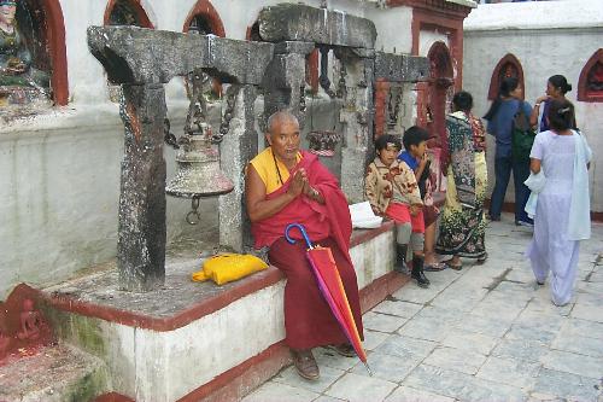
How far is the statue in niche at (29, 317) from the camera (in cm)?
443.4
